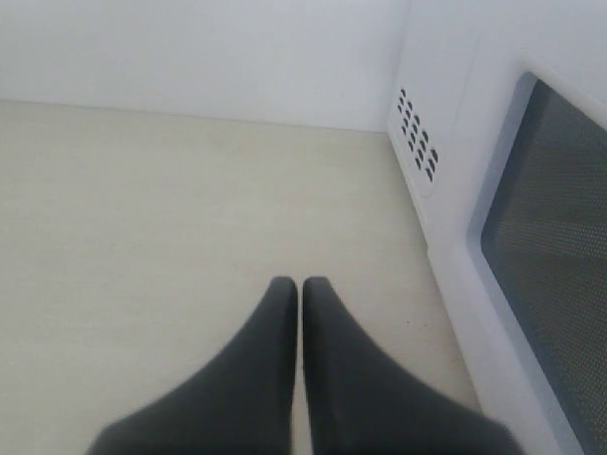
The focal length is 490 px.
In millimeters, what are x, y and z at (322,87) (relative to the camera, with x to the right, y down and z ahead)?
(25, -185, 641)

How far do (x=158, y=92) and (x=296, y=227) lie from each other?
0.308 metres

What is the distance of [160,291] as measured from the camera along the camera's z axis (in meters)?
0.394

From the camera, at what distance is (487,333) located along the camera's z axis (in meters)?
0.321

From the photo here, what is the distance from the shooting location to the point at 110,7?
580mm

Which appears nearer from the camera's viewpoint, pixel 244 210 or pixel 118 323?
pixel 118 323

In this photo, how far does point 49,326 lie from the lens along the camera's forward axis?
357mm

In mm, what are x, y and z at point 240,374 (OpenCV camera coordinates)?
(-9, 21, 73)

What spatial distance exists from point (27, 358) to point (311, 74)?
455mm

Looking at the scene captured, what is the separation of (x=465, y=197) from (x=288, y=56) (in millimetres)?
339

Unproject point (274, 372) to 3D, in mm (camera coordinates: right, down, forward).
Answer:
(-4, 21, 73)

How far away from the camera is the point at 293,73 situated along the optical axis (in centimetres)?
62.9

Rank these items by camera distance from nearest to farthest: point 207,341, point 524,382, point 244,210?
point 524,382 < point 207,341 < point 244,210

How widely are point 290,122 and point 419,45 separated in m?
0.216

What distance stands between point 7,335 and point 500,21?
1.306 feet

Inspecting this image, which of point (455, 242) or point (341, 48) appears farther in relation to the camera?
point (341, 48)

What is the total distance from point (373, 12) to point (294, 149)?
0.622 ft

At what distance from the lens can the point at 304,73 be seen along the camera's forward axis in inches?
24.77

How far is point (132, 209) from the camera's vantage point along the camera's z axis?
0.485 m

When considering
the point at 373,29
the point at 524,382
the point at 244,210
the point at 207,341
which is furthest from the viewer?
the point at 373,29

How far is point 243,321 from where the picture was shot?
1.229ft

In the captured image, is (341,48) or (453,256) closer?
(453,256)

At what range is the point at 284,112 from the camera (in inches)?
26.19
